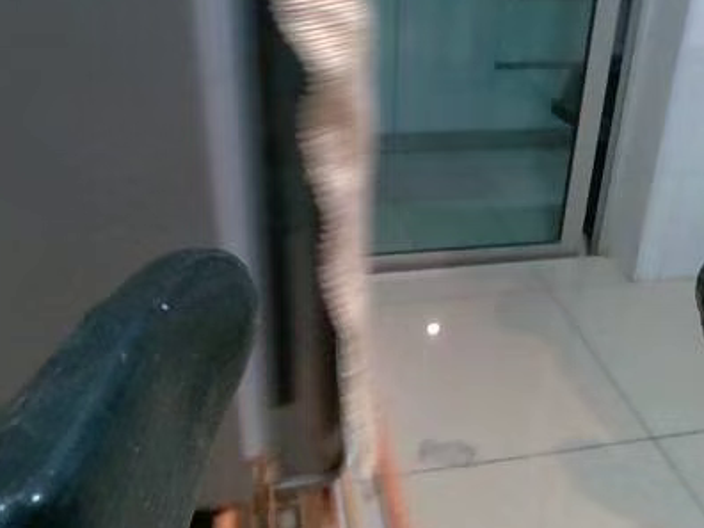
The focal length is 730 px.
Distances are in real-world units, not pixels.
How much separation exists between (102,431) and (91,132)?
19.5cm

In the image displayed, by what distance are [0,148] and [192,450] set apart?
0.628ft

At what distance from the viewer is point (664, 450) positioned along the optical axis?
111.7 cm

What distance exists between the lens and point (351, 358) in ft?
0.961

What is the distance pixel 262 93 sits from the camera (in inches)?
9.53

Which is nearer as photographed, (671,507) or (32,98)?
(32,98)

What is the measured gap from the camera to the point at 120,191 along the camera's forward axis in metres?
0.251

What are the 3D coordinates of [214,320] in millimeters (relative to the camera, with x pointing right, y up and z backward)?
(-16, -7, -89)

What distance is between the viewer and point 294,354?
294mm

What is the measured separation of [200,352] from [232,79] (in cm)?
16.7

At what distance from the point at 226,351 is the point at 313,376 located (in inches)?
8.37

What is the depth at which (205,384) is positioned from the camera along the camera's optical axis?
0.282 ft

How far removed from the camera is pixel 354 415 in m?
0.302

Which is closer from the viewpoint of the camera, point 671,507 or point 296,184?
point 296,184

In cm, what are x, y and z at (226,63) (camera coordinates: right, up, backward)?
(-4.0, 6.4, -23.1)

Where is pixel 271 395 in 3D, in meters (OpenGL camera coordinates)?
(-0.033, -0.053, -0.302)

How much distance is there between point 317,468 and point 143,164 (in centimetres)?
15.8

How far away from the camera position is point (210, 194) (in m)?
0.254

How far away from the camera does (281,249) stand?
0.886 ft
